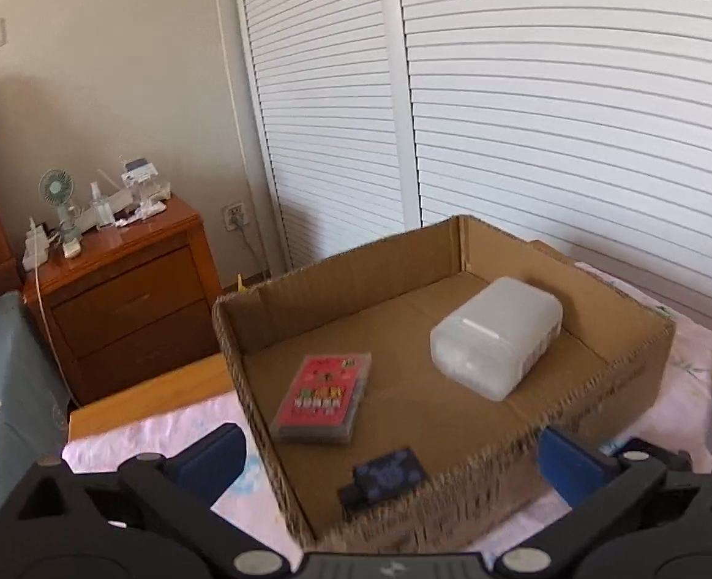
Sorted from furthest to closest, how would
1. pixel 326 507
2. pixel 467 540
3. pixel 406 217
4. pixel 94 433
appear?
1. pixel 406 217
2. pixel 94 433
3. pixel 326 507
4. pixel 467 540

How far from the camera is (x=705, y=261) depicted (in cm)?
42.3

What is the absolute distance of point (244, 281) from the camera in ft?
5.30

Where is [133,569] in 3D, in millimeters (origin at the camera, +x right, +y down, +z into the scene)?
(-34, 40, 52)

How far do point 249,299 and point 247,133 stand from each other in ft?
3.95

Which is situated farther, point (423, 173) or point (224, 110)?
point (224, 110)

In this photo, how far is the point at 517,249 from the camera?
1.235 ft

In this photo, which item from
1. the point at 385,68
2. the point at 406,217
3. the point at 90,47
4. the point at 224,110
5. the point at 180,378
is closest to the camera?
the point at 180,378

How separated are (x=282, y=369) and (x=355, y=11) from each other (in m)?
0.74

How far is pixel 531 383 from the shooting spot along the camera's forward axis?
30.3 cm

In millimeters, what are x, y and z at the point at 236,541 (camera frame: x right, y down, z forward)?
(-20, 40, 64)

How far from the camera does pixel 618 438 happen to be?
259mm

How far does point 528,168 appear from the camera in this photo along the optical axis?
0.61m

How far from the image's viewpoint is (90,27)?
3.317 feet

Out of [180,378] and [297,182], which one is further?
[297,182]

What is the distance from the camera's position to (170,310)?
3.549ft

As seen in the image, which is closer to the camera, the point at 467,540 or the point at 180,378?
the point at 467,540

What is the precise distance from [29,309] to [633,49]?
1237 mm

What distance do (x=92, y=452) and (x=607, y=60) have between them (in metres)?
0.67

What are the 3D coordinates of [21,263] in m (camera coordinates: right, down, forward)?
(-0.936, -0.088, 1.019)

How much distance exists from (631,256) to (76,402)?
45.58 inches

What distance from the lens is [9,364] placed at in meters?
0.66

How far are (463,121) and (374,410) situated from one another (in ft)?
1.73
